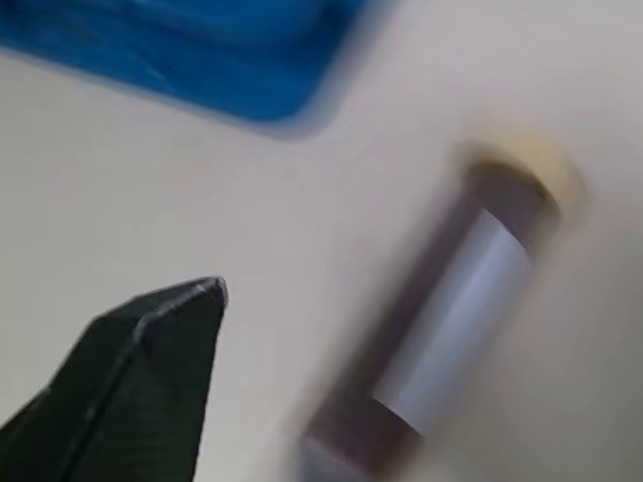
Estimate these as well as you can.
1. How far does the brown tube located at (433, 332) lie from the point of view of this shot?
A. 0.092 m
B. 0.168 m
B. 0.168 m
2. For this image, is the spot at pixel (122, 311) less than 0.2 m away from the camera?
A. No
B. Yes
B. Yes
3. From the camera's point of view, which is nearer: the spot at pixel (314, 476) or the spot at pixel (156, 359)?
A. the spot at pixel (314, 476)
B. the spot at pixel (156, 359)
B. the spot at pixel (156, 359)
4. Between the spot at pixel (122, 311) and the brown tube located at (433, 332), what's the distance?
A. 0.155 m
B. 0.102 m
B. 0.102 m
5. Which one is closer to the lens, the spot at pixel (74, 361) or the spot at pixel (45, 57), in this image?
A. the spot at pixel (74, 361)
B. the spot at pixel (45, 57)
A. the spot at pixel (74, 361)
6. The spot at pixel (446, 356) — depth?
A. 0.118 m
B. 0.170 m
B. 0.170 m
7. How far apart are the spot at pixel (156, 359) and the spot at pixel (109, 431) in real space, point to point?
0.013 m
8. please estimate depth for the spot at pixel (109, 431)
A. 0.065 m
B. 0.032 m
A. 0.065 m
